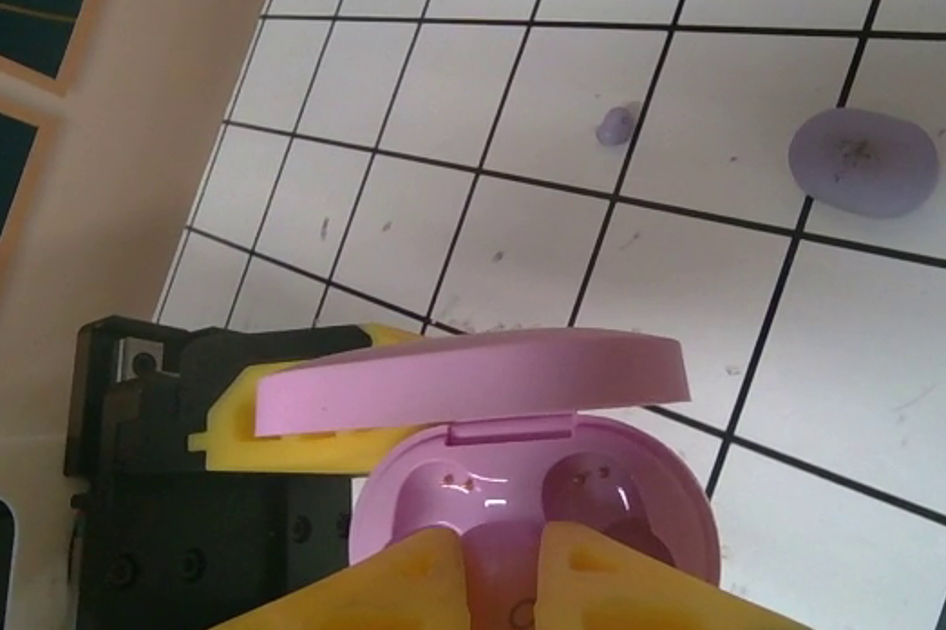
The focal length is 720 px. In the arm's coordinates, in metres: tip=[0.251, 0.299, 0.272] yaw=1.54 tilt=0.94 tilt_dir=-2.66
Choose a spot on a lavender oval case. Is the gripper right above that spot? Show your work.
Lavender oval case: pixel (867, 162)
Spot straight below the gripper: (851, 541)
Offset right in the picture ~ 0.034 m
Offset up in the picture ~ 0.150 m
Picture right, in the arm's axes = (cos(yaw), sin(yaw)) = (cos(1.54), sin(1.54)) = (0.031, 1.000)
Picture up, in the arm's axes = (-sin(yaw), cos(yaw)) = (-1.000, 0.031)
Move = offset right * picture right + offset up * picture up = 0.034 * (0.031, 1.000) + 0.150 * (-1.000, 0.031) = (-0.149, 0.039) m
Target = tip + move = (0.251, 0.299) + (-0.149, 0.039) = (0.102, 0.338) m
Distance to move = sqrt((-0.149)**2 + 0.039**2) = 0.154 m
Lined up (within 0.02 m)? 0.154 >= 0.02, so no
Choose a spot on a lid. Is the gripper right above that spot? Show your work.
Lid: pixel (512, 373)
Spot straight below the gripper: (851, 541)
Offset right in the picture ~ 0.014 m (measured in the arm's xy plane; from this camera angle, the point appears left of the landing spot)
Offset up in the picture ~ 0.020 m
Picture right, in the arm's axes = (cos(yaw), sin(yaw)) = (cos(1.54), sin(1.54)) = (0.031, 1.000)
Picture up, in the arm's axes = (-sin(yaw), cos(yaw)) = (-1.000, 0.031)
Move = offset right * picture right + offset up * picture up = 0.014 * (0.031, 1.000) + 0.020 * (-1.000, 0.031) = (-0.020, 0.015) m
Target = tip + move = (0.251, 0.299) + (-0.020, 0.015) = (0.231, 0.314) m
Distance to move = sqrt((-0.020)**2 + 0.015**2) = 0.025 m
Lined up (within 0.02 m)? 0.025 >= 0.02, so no
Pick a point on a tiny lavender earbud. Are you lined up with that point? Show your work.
Tiny lavender earbud: pixel (617, 125)
Spot straight below the gripper: (851, 541)
Offset right in the picture ~ -0.081 m
Offset up in the picture ~ 0.219 m
Picture right, in the arm's axes = (cos(yaw), sin(yaw)) = (cos(1.54), sin(1.54)) = (0.031, 1.000)
Picture up, in the arm's axes = (-sin(yaw), cos(yaw)) = (-1.000, 0.031)
Move = offset right * picture right + offset up * picture up = -0.081 * (0.031, 1.000) + 0.219 * (-1.000, 0.031) = (-0.222, -0.074) m
Target = tip + move = (0.251, 0.299) + (-0.222, -0.074) = (0.029, 0.225) m
Distance to move = sqrt((-0.222)**2 + (-0.074)**2) = 0.234 m
Lined up (within 0.02 m)? 0.234 >= 0.02, so no
